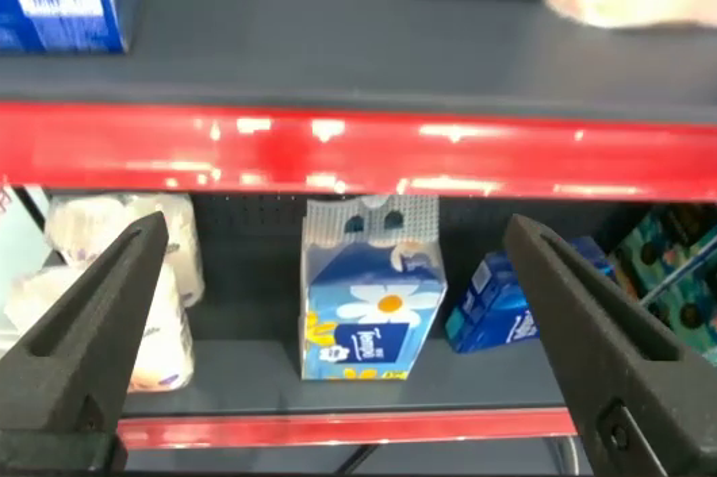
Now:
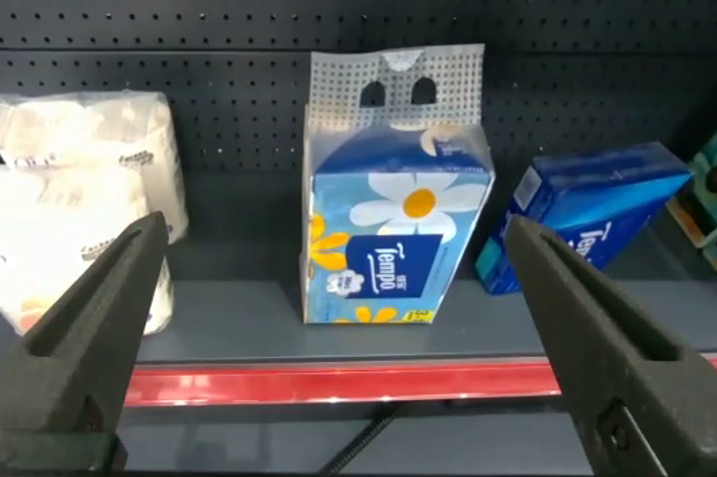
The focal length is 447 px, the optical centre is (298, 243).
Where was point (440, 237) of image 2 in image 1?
[407, 324]
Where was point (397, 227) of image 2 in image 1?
[373, 318]
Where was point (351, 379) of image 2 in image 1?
[339, 426]
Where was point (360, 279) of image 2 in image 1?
[346, 350]
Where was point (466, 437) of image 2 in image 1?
[445, 460]
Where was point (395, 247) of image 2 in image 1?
[373, 331]
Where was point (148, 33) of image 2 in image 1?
hidden
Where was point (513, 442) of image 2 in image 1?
[487, 465]
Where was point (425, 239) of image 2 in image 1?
[396, 326]
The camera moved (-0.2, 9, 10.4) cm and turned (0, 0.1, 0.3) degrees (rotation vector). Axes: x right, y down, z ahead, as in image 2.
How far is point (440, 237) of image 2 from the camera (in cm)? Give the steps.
Same point in image 1: (407, 324)
Lens distortion: small
Without the rotation = (407, 324) rotated by (0, -0.1, -0.3) degrees = (407, 323)
Disparity in y = 323 - 237 = 86 px
Pixels from centre = 323 - 243 = 80 px
Depth = (focal length × move down - pixels from centre × move ahead) / disparity = (447 × 9 - 80 × 10.4) / 86 = (4023 - 832) / 86 = 3191 / 86 = 37.1 cm
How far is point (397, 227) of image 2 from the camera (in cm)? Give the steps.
Same point in image 1: (373, 318)
Lens distortion: small
Without the rotation = (373, 318) rotated by (0, -0.1, -0.3) degrees = (373, 318)
Disparity in y = 318 - 227 = 91 px
Pixels from centre = 318 - 243 = 75 px
Depth = (focal length × move down - pixels from centre × move ahead) / disparity = (447 × 9 - 75 × 10.4) / 91 = (4023 - 780) / 91 = 3243 / 91 = 35.6 cm
